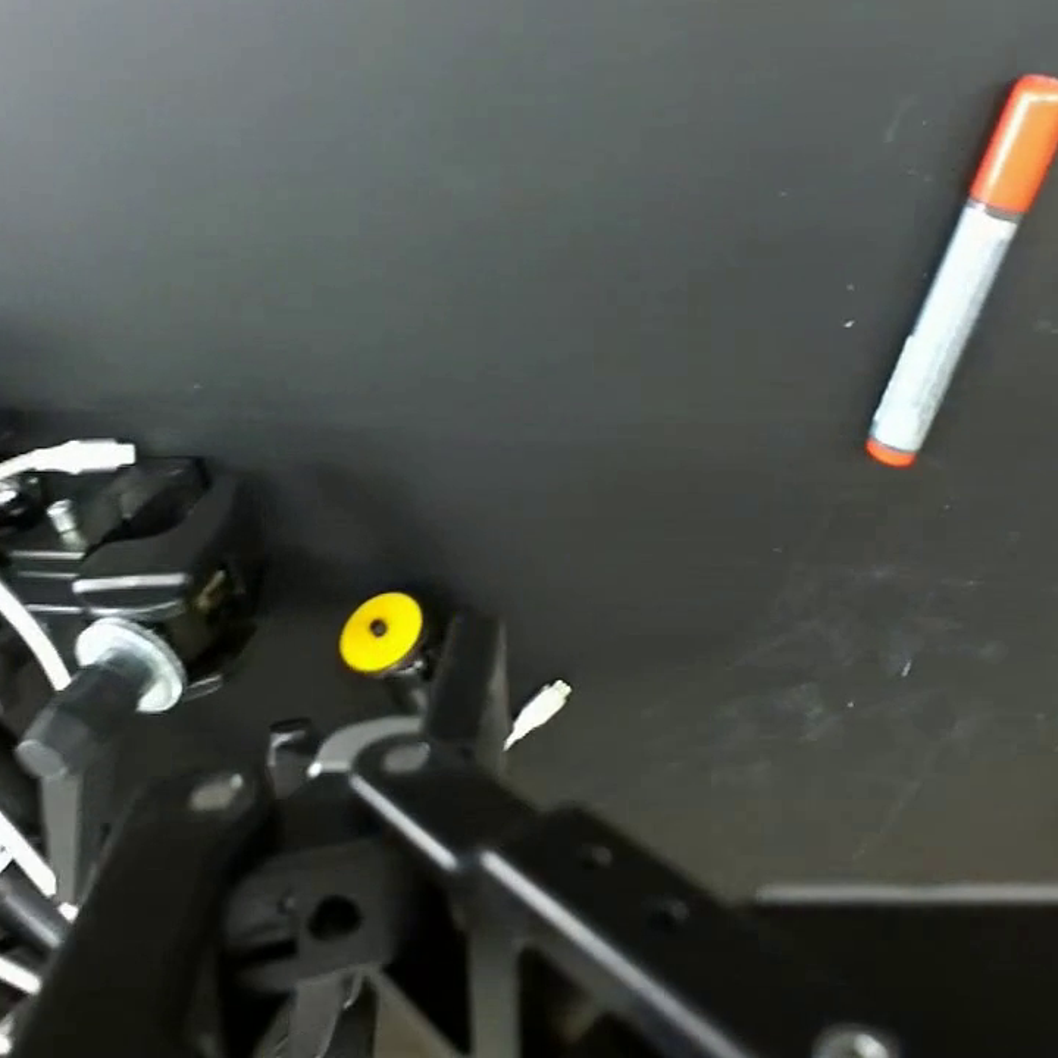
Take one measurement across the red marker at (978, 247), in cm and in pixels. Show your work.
Real span ≈ 13.1 cm
Endpoints: (885, 463), (1052, 78)
Apparent span = √((1052 − 885)² + (463 − 78)²) = 420 px
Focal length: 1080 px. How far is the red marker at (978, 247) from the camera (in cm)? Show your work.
Distance from the camera = focal length × real span / apparent span = 1080 × 13.1 / 420 = 33.7 cm
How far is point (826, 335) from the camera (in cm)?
37.2
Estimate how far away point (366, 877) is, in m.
0.11
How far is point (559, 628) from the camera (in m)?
0.45
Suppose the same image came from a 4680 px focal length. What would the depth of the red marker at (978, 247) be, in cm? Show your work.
Distance from the camera = focal length × real span / apparent span = 4680 × 13.1 / 420 = 146.0 cm
